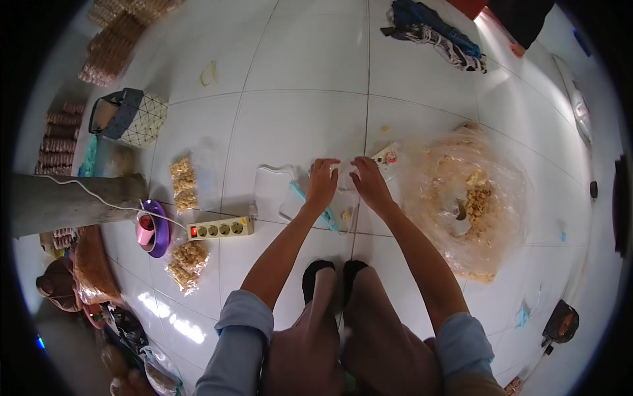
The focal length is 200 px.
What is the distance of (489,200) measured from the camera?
447 mm

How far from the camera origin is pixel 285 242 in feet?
1.10

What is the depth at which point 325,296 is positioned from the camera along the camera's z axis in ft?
1.12

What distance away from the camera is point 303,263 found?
0.53m

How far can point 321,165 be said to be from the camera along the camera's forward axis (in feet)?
1.46

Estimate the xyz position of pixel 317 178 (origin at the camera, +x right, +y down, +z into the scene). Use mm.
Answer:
(-4, -58, 423)

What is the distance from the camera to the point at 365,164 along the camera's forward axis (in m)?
0.43

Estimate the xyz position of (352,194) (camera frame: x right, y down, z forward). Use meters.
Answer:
(0.085, -0.028, 0.524)

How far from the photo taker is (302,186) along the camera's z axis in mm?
533

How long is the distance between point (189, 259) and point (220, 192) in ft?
0.78

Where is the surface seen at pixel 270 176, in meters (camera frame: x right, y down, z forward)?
(-0.135, -0.079, 0.543)

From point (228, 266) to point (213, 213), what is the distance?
0.17 meters

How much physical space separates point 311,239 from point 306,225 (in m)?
0.17

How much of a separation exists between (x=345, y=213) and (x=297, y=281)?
0.737 ft

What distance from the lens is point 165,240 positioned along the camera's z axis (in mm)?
562

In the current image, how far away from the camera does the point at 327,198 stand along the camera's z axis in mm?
414

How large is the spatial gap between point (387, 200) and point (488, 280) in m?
0.50

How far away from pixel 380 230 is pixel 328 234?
139mm
